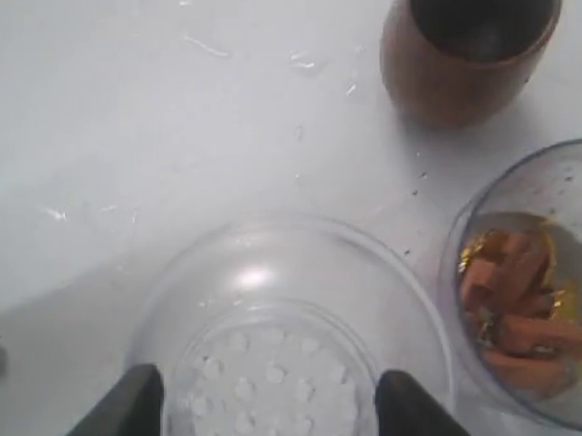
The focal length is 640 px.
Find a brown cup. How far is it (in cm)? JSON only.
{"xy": [464, 39], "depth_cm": 32.0}
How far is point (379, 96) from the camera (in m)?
0.35
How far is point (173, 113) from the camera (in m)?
0.36
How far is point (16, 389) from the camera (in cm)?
34.0
